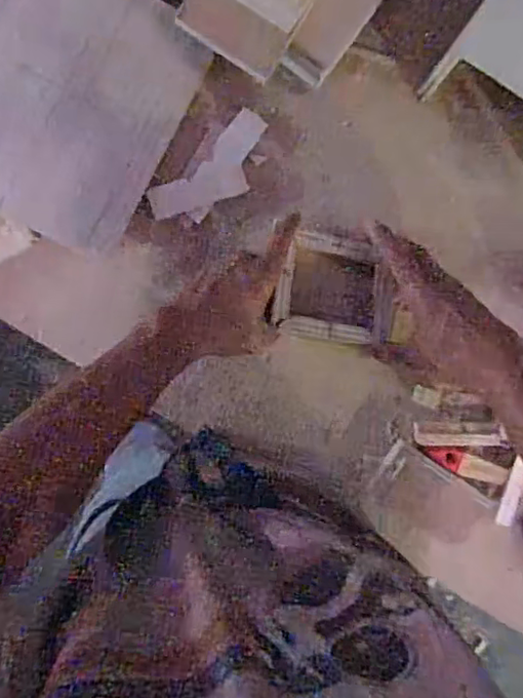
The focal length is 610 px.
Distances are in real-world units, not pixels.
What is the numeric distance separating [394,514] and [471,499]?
7.4 cm

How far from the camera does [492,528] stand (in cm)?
60.1

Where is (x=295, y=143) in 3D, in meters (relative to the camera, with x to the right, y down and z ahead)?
(0.033, -0.203, 0.601)

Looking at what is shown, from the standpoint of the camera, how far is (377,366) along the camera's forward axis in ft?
1.943

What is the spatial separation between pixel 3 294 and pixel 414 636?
0.483 meters

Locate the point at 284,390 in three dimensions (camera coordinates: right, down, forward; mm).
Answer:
(21, 39, 588)

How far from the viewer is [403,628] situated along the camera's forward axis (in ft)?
1.033

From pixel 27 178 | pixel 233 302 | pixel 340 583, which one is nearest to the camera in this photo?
pixel 340 583

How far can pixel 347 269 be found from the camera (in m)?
0.583

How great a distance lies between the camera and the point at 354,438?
608 mm

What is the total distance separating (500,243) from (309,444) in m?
0.273

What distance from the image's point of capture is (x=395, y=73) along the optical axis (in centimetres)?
58.8

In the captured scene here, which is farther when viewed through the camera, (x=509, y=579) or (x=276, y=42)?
(x=509, y=579)

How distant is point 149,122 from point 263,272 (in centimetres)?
19.1

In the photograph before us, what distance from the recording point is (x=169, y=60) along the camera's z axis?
1.852ft

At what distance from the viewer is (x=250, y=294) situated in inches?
20.49

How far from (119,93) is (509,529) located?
54.8 cm

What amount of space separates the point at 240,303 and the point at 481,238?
10.50 inches

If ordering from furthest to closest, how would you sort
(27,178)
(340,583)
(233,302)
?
(27,178)
(233,302)
(340,583)

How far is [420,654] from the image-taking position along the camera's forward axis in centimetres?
30.2

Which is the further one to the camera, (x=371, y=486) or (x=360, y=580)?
(x=371, y=486)

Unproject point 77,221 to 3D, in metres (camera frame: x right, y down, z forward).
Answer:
(-0.179, -0.124, 0.581)
